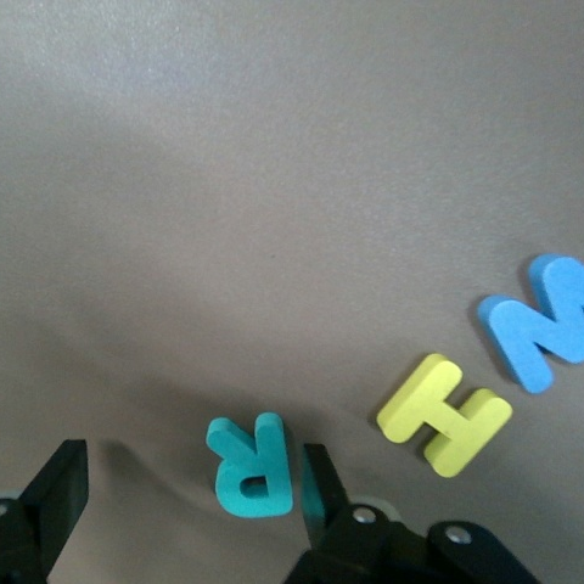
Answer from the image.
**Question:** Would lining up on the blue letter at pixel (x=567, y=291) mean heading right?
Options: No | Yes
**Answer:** Yes

